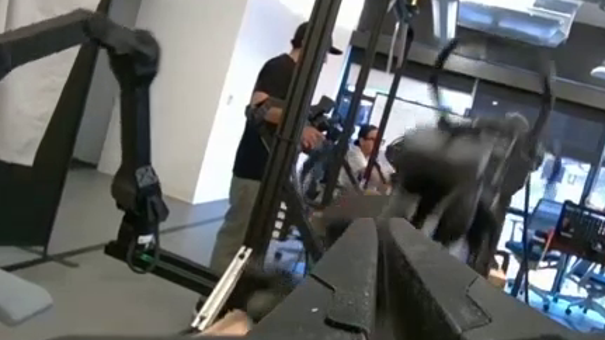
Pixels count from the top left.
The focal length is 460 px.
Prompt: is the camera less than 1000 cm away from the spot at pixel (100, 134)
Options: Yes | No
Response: Yes

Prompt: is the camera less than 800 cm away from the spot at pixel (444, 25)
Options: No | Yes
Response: Yes

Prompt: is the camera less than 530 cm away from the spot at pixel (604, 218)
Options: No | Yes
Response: Yes

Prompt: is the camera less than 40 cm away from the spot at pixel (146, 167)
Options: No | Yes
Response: No

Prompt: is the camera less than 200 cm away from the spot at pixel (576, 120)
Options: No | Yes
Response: No

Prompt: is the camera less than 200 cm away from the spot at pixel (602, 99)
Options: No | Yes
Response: No

